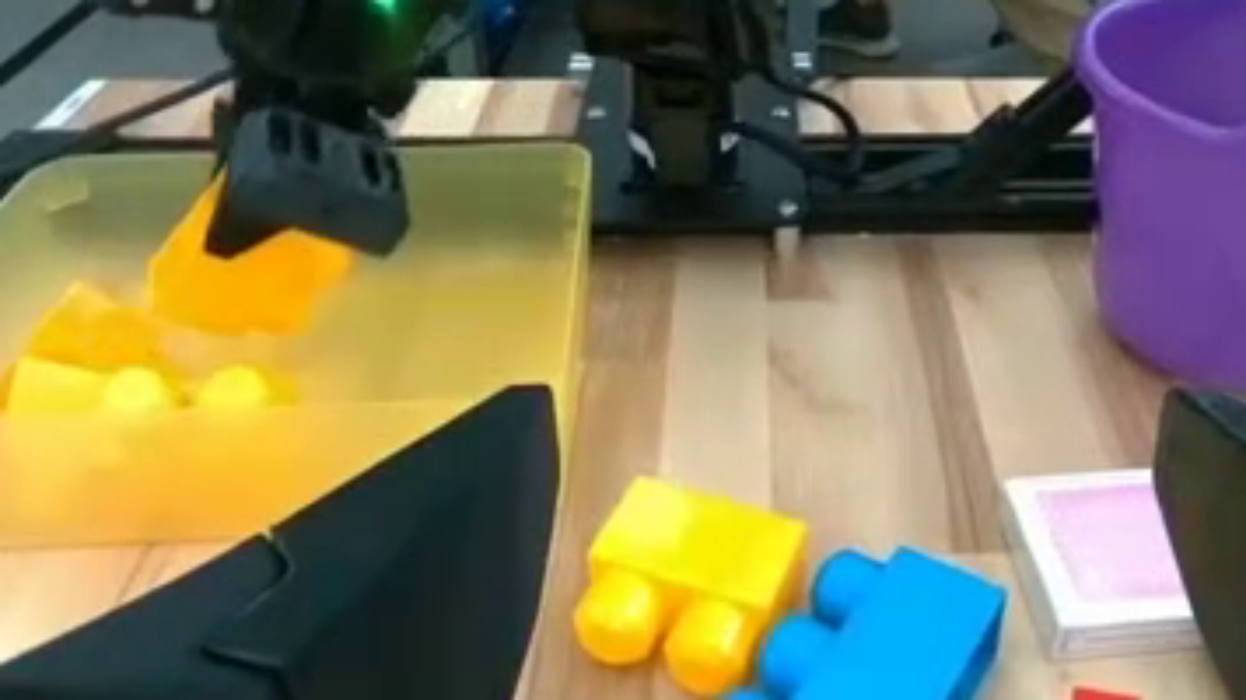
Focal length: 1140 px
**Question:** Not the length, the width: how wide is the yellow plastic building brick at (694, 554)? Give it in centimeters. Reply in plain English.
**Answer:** In reality, the yellow plastic building brick at (694, 554) is 6.3 centimeters wide.

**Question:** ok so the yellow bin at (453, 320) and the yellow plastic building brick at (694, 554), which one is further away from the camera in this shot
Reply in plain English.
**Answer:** Comparing the yellow bin at (453, 320) with the yellow plastic building brick at (694, 554), the object at greater depth is the yellow bin.

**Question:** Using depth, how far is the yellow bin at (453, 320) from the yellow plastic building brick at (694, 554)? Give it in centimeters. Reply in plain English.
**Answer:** A straight line from the yellow bin at (453, 320) to the yellow plastic building brick at (694, 554) would be 20.7 centimeters long.

